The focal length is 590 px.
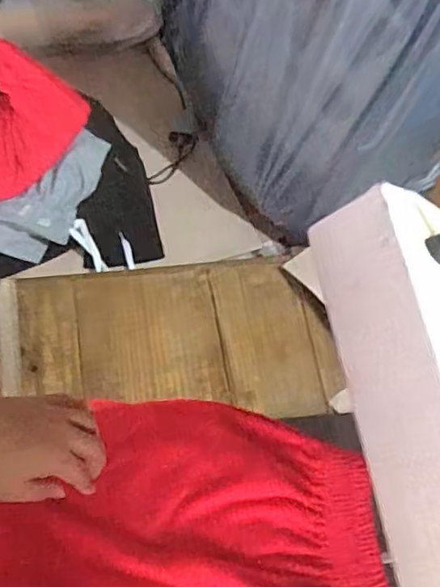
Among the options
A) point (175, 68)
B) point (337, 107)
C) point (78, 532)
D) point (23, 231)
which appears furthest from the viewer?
point (175, 68)

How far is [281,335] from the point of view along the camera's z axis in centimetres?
81.7

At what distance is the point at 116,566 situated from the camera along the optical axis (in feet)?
1.67

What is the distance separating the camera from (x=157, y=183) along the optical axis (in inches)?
39.60

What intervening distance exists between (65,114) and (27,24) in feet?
0.75

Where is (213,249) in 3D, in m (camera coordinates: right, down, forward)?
(-0.014, -0.069, 0.978)

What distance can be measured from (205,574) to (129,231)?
1.809ft

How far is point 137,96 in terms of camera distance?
3.419ft

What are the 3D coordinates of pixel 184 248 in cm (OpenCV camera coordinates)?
(-6.2, -7.1, 98.2)

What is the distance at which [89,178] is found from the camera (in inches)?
34.88

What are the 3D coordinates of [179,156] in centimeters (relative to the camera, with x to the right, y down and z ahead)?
(-7.4, -22.8, 102.1)

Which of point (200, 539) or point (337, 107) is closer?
point (200, 539)

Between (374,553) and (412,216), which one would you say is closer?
(412,216)

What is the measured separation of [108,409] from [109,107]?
62.9cm

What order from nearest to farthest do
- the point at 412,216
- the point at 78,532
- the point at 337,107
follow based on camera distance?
the point at 412,216, the point at 78,532, the point at 337,107

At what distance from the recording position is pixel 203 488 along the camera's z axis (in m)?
0.56

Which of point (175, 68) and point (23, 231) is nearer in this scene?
point (23, 231)

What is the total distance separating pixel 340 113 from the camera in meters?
0.78

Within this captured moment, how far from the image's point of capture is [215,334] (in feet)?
2.64

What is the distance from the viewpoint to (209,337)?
0.80m

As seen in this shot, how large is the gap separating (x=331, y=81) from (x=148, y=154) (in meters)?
0.36

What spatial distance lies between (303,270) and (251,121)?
245mm

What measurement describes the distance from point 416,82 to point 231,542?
1.774 ft
